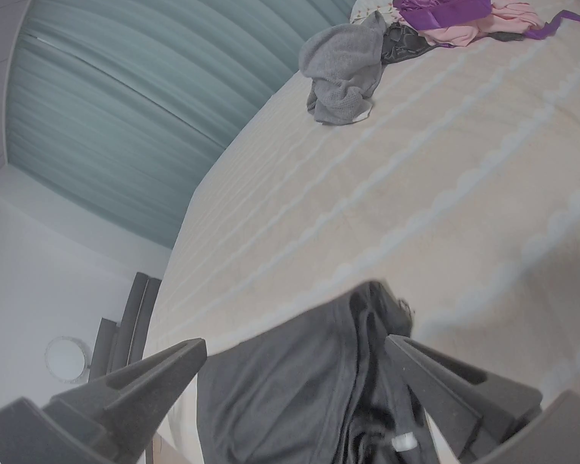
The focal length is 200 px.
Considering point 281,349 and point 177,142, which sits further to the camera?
point 177,142

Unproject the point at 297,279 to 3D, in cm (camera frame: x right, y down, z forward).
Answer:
(0.9, 5.3, 21.9)

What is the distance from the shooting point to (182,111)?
4.044ft

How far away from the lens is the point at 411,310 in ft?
0.398

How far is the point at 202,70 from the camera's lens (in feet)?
3.447

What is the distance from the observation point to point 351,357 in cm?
12.3

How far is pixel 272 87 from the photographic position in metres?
1.200

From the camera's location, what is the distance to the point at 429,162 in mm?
159

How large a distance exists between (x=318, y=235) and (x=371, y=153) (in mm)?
120

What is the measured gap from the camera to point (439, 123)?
0.165m

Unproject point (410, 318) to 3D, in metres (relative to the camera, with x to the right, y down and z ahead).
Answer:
(0.085, 0.060, 0.117)

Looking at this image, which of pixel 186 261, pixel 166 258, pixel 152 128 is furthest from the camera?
pixel 166 258

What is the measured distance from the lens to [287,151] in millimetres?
406

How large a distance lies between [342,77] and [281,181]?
204 mm

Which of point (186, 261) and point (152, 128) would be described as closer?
point (186, 261)

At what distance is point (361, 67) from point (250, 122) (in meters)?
0.966

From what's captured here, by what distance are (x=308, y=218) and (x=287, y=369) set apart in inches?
6.86

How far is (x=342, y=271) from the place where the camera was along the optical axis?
0.181 meters

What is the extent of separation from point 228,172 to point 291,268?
664 millimetres

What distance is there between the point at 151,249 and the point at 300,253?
102.78 inches

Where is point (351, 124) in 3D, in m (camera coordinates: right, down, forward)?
(0.095, -0.167, 0.280)

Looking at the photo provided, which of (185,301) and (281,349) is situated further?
(185,301)

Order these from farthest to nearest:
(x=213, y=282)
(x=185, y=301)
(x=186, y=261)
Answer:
(x=186, y=261)
(x=185, y=301)
(x=213, y=282)
